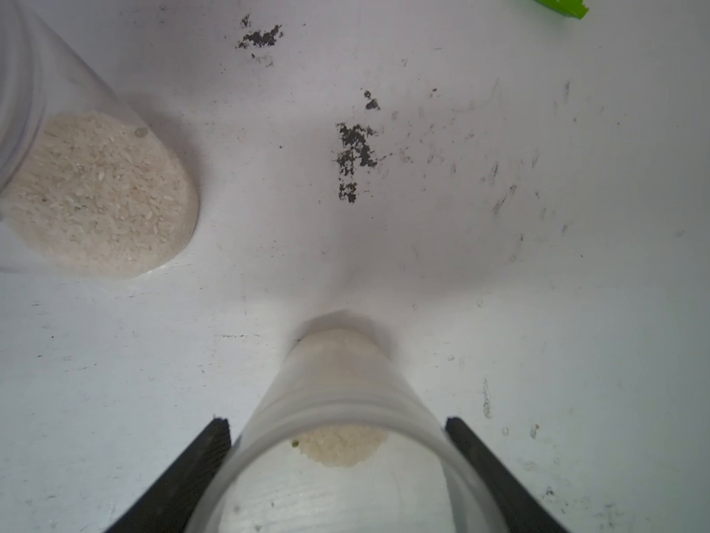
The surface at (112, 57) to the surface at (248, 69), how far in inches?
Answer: ~3.3 in
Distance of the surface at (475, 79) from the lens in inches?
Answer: ~7.8 in
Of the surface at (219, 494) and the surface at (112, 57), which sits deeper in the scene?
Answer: the surface at (112, 57)
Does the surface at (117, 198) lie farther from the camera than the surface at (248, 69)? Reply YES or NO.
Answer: NO
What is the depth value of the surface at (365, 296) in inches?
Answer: ~7.1 in
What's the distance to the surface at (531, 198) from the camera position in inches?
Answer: ~7.8 in
